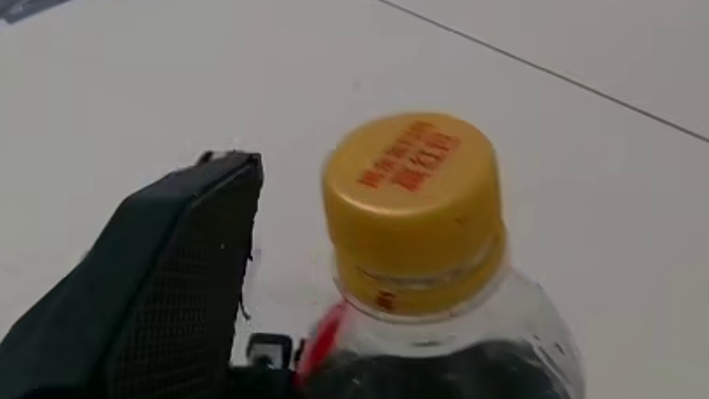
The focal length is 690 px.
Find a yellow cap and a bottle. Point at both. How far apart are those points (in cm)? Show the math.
Yellow cap: pixel (411, 183), depth ≈ 10.1 cm
Bottle: pixel (441, 375), depth ≈ 11.9 cm
Difference across the image ≈ 3.6 cm
Depth difference = 11.9 − 10.1 = 1.8 cm
Total distance = √(difference across the image² + depth difference²) = √(3.6² + 1.8²) = 4.0 cm
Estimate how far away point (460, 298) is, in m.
0.111
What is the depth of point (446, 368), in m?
0.119
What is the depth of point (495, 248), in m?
0.110
